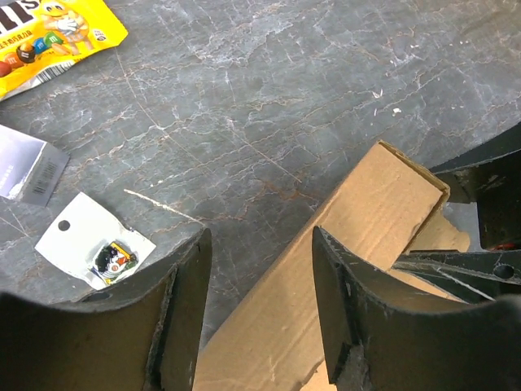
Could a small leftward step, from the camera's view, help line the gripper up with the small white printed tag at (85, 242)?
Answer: yes
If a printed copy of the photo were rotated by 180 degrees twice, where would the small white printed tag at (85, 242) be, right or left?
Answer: left
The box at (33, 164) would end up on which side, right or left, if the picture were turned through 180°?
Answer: right
